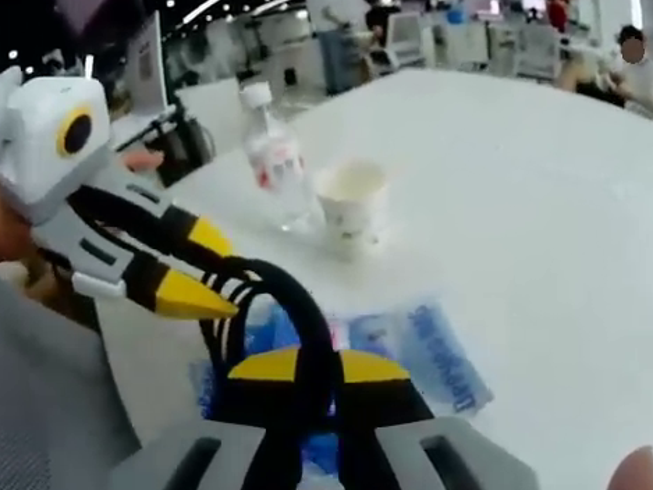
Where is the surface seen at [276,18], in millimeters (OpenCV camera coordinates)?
(-878, -4057, 4130)

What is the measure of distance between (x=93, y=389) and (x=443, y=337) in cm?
34.4

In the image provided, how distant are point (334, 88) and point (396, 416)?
3.893 m

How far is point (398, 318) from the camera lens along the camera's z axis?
0.748ft

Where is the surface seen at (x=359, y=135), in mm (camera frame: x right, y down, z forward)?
(66, -211, 543)

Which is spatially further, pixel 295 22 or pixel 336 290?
pixel 295 22

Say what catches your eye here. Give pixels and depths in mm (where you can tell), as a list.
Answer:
- paper cup (350,202): 255 mm
- clear water bottle (276,171)
- cable (304,311)

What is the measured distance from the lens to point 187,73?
13.867 feet

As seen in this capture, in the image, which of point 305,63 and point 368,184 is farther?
point 305,63

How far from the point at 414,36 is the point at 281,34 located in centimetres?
320.2

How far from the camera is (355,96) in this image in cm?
77.7

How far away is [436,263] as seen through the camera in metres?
0.279

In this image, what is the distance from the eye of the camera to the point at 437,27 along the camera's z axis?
308.1 cm

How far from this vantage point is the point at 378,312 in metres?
0.254

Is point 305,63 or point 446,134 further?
point 305,63

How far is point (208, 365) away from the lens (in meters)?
0.224

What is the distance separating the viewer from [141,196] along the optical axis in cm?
16.4

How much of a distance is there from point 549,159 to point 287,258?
434 mm
